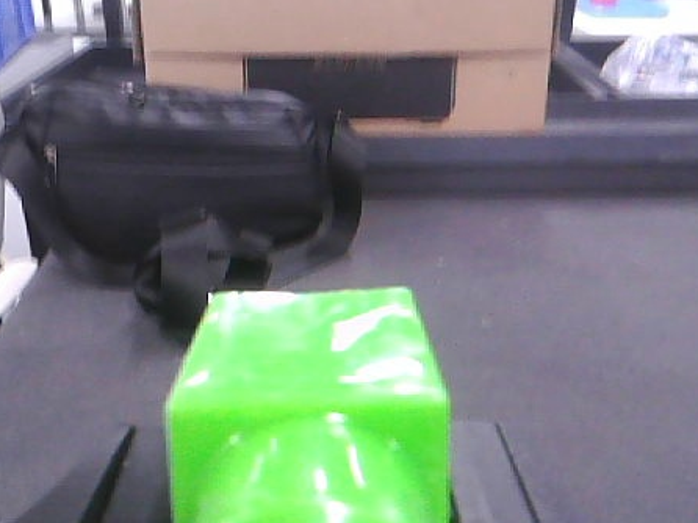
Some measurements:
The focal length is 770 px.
Give a pixel on a green block, and its distance along the optical axis in cm.
<309, 447>, 8.5 cm

farther from camera: the surface at <570, 201> or the surface at <296, 210>?
In terms of distance to the camera, between the surface at <570, 201> and the surface at <296, 210> the larger belongs to the surface at <570, 201>.

What's the range from the camera to the surface at <221, 61>? Report lengths in cm.
The surface at <221, 61> appears at a camera distance of 84.9 cm.

